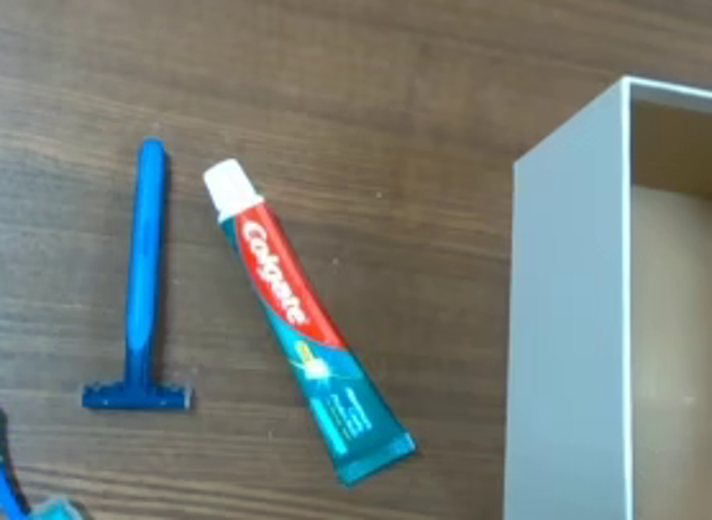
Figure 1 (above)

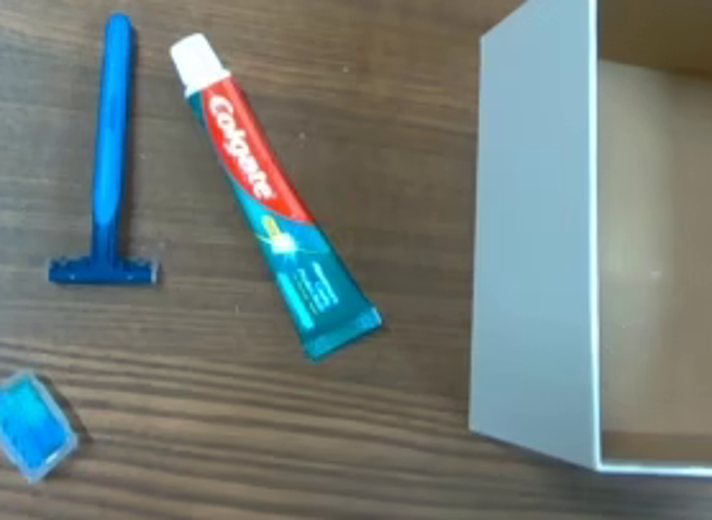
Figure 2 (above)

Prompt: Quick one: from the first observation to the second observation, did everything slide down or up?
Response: Up.

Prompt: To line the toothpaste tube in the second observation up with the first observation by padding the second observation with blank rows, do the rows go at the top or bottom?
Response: Top.

